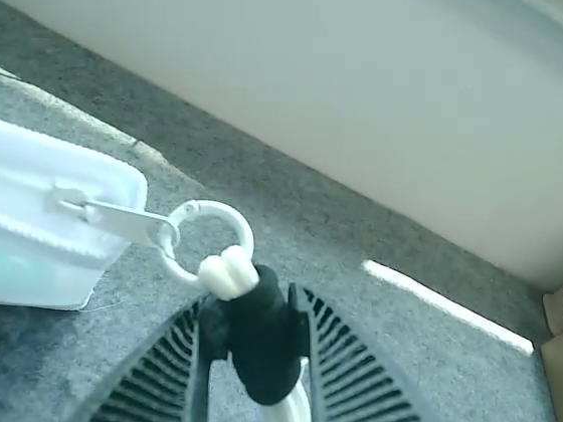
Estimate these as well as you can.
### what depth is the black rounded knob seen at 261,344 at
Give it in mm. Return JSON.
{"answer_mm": 122}

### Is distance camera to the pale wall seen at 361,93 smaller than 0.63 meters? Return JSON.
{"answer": true}

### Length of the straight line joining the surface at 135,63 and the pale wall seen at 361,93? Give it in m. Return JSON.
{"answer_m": 0.238}

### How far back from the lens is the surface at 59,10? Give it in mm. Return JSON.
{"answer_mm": 467}

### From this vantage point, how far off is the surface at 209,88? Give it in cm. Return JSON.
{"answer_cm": 47.8}

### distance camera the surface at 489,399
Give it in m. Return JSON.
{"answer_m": 0.380}

